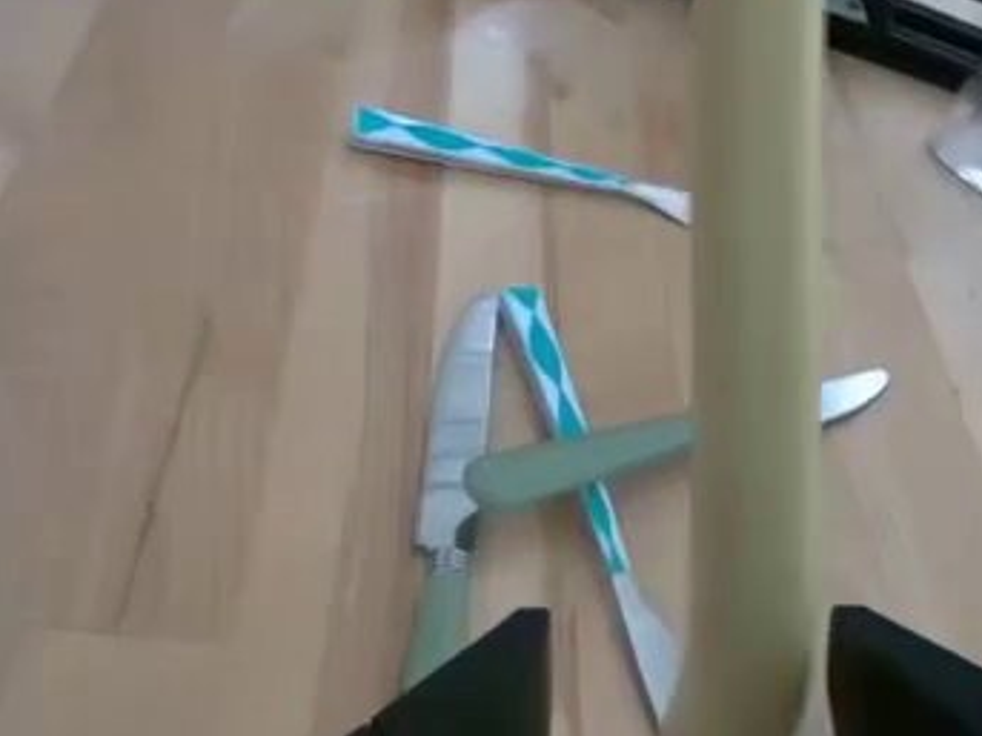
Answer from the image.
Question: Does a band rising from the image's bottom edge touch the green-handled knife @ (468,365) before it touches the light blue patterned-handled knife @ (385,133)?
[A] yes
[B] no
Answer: [A]

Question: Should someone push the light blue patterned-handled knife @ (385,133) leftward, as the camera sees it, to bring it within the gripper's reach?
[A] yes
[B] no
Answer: [B]

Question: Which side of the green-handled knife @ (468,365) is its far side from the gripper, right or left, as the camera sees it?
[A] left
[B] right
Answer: [A]

